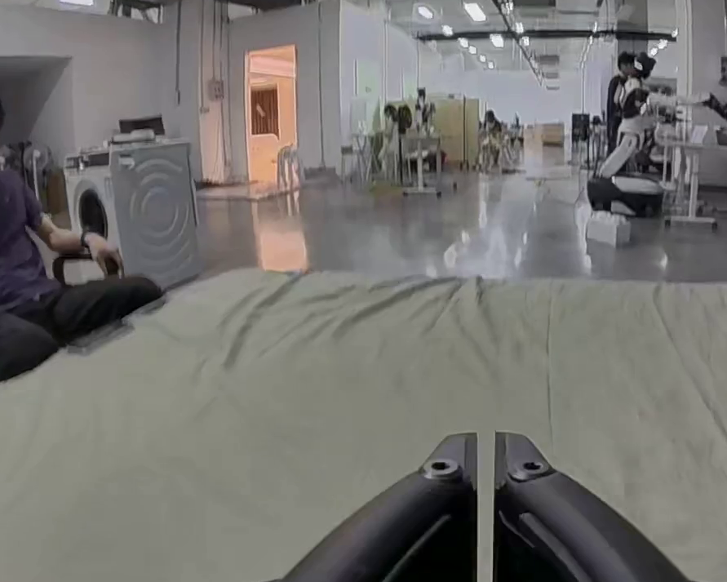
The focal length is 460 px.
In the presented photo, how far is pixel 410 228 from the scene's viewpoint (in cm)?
411.8

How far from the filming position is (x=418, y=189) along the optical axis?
5.790 metres

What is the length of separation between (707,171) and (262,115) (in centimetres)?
678.9

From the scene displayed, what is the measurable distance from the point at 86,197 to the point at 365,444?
2.527 metres

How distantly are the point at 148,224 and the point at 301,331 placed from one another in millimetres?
1955

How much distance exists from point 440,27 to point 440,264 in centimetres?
599.3

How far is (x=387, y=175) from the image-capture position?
676.6 cm

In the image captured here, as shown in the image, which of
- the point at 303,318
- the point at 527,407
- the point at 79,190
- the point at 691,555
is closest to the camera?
the point at 691,555

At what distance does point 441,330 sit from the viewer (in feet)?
2.755

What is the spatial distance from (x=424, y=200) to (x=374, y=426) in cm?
491.2

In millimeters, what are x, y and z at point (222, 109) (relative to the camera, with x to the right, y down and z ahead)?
(-2529, -2960, 7418)

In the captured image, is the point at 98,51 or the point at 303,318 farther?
the point at 98,51

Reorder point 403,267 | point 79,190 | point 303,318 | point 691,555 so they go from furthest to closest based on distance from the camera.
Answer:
point 403,267 > point 79,190 > point 303,318 > point 691,555

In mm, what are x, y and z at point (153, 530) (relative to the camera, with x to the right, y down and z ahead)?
(-230, 248, 427)

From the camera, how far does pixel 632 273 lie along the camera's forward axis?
2.414m

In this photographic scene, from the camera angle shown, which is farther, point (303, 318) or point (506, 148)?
point (506, 148)

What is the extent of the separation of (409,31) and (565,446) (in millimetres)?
8245

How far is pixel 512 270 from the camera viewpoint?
9.069 ft

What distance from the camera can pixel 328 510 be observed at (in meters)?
0.451

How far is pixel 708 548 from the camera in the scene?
301mm

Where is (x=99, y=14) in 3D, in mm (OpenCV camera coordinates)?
(-4343, -3910, 5679)

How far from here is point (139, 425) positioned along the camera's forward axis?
61.1 cm
